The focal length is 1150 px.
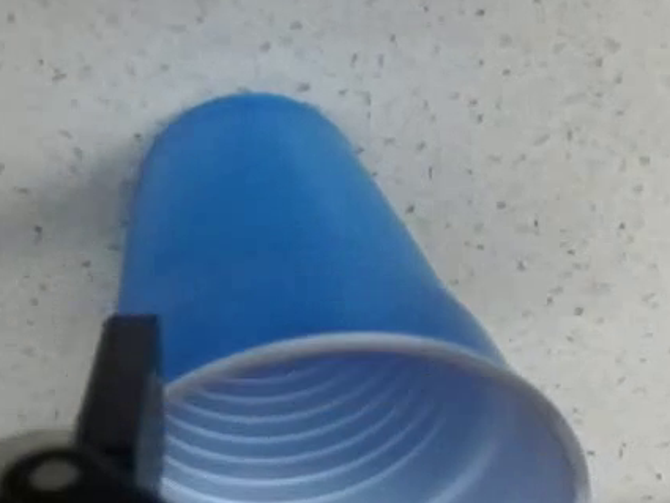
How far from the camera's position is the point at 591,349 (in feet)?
1.12

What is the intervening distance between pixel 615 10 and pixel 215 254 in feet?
0.42

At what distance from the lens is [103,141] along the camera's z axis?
0.28 metres

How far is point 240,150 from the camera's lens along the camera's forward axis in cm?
25.0

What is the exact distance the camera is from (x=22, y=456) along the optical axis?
11.4 centimetres

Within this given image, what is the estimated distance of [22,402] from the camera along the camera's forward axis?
321 millimetres

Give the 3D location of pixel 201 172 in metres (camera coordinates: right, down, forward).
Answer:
(-0.029, -0.017, 0.245)

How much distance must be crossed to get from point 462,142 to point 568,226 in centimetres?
4.2

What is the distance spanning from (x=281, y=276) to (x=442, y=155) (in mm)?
110

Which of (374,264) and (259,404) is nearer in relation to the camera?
(374,264)

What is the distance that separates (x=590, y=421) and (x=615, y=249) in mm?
65

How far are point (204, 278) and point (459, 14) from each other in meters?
0.11

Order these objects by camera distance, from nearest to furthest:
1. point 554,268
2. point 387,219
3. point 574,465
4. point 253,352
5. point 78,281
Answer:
point 253,352 → point 574,465 → point 387,219 → point 78,281 → point 554,268

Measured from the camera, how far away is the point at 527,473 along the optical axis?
8.62 inches

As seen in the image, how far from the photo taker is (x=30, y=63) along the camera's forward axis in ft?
0.87

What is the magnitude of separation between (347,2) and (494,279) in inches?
3.72

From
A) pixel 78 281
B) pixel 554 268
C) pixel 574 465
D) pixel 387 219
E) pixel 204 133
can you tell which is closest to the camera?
pixel 574 465

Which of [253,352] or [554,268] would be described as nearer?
[253,352]

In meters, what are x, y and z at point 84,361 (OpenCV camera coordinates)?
(-0.070, 0.031, 0.316)

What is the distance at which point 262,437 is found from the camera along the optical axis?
25.2 cm

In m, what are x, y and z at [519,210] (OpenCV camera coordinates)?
(0.049, -0.011, 0.310)

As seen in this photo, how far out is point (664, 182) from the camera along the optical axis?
31.2 centimetres

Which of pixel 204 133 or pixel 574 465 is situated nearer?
pixel 574 465
